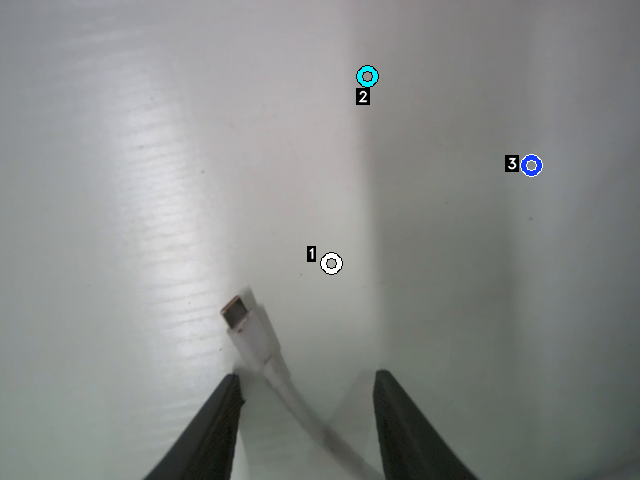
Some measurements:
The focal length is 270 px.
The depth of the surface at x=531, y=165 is 9.7 cm.
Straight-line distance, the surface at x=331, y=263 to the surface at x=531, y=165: 7.6 cm.
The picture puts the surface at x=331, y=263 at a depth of 9.3 cm.
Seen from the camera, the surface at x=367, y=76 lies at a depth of 8.4 cm.
